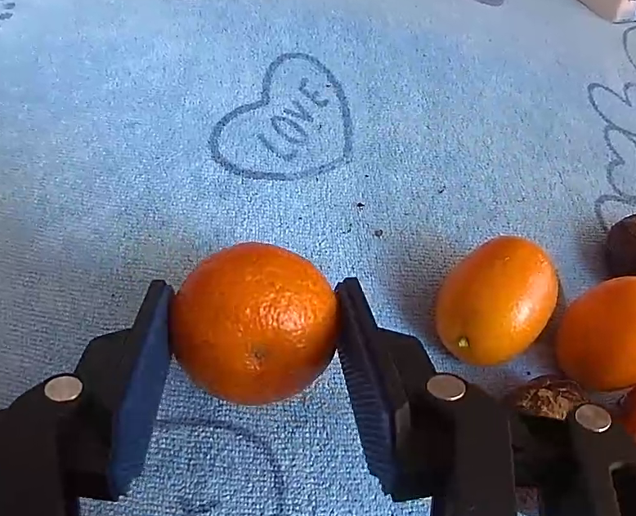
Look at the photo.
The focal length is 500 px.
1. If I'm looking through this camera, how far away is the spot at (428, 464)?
0.075 m
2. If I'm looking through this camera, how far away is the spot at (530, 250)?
0.146 m
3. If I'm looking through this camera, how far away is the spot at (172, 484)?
0.120 m
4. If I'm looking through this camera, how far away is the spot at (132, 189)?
0.170 m
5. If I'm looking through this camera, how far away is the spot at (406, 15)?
0.277 m
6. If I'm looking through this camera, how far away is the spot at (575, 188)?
0.214 m
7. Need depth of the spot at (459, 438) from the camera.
0.074 m
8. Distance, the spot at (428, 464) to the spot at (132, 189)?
0.139 m
